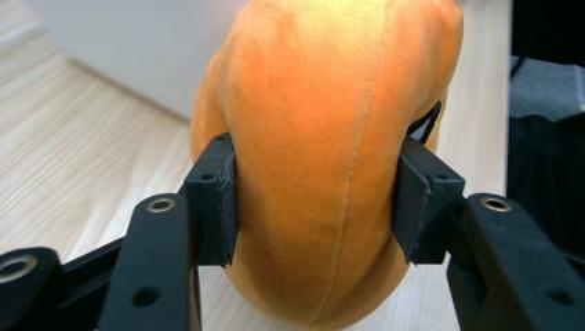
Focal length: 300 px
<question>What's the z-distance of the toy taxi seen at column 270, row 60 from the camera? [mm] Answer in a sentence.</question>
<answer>I don't see the toy taxi anywhere in the frame.</answer>
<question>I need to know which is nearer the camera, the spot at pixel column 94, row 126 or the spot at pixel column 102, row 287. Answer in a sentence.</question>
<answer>I'd say the spot at pixel column 102, row 287.</answer>
